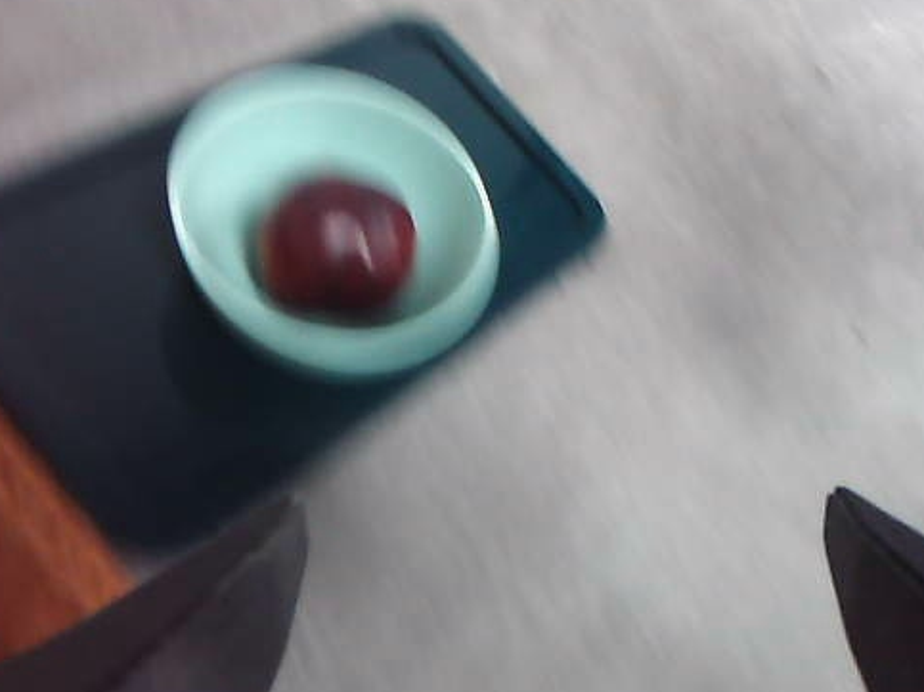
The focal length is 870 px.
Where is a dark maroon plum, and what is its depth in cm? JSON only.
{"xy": [335, 245], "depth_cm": 34.6}
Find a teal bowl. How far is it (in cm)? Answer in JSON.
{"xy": [280, 127], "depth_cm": 36.8}
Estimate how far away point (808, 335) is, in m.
0.482
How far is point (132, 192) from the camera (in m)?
0.369
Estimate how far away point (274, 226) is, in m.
0.350
